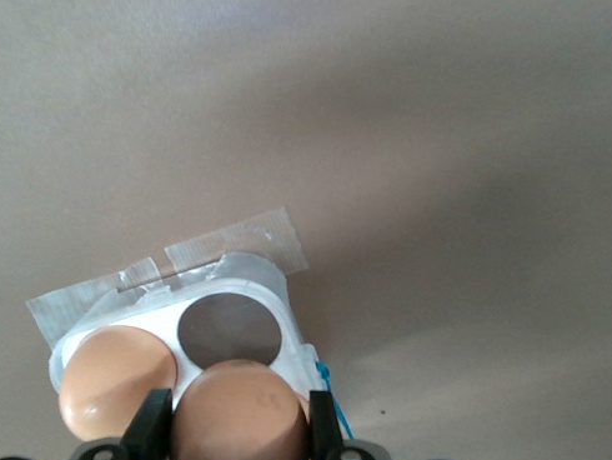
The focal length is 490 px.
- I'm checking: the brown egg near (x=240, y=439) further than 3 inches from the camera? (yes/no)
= yes
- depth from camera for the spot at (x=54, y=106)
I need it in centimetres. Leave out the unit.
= 18.7
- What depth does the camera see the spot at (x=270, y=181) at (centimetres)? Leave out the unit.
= 20.0
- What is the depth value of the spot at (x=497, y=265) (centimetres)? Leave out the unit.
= 21.5
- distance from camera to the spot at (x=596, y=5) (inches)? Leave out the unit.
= 7.2
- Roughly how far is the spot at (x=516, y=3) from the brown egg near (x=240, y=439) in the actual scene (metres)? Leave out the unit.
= 0.177
